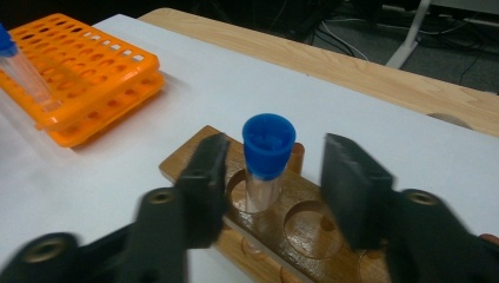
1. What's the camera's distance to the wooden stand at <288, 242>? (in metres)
0.095 metres.
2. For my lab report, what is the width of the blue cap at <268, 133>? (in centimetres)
1.4 centimetres.
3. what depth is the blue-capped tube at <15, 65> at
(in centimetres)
19.0 centimetres.
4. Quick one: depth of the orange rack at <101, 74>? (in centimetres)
25.6 centimetres.
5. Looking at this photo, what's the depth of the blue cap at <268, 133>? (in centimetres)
8.2 centimetres.
